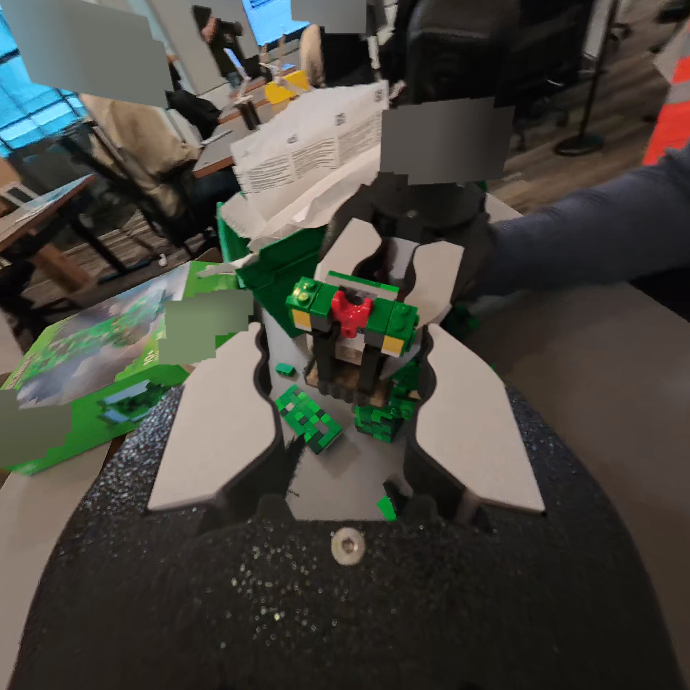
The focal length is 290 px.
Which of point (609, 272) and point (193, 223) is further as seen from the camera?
point (193, 223)

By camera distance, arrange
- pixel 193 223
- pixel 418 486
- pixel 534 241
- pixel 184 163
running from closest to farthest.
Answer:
pixel 418 486 → pixel 534 241 → pixel 184 163 → pixel 193 223

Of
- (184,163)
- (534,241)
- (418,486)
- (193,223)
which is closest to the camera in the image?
(418,486)

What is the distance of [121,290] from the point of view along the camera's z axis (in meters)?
2.50

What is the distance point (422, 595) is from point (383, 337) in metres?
0.08

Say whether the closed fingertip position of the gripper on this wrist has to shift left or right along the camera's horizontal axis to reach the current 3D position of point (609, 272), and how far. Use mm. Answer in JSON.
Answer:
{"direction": "right", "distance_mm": 250}

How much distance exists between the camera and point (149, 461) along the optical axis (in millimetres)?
67

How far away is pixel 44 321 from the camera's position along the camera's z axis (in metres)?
2.03

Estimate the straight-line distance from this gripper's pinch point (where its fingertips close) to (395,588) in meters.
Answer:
0.11

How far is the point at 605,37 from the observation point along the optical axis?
57.23 inches

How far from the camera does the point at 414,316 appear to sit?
116mm

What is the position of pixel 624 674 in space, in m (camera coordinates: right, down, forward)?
(0.037, 0.044, 0.039)

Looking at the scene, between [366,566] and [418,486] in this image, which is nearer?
[366,566]

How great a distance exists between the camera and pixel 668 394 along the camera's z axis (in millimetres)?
215

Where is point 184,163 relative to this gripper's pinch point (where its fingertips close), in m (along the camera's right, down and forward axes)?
(-0.873, -0.975, 1.427)

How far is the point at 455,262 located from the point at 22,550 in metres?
0.49

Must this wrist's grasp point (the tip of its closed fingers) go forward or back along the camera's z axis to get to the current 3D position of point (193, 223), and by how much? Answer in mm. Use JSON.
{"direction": "forward", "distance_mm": 1627}

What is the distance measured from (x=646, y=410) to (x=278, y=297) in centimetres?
33.3

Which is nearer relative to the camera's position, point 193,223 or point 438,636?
point 438,636

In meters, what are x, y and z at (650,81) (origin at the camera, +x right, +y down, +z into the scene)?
(2.214, -1.909, 2.100)

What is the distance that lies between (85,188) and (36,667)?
3146 millimetres

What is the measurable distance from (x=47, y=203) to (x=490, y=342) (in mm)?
2710

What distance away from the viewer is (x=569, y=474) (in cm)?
6.6

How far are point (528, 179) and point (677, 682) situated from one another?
2301 mm

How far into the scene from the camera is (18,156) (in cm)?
397.8

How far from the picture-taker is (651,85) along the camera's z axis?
2.06 m

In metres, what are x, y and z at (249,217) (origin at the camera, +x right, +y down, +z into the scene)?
(-0.097, -0.130, 0.296)
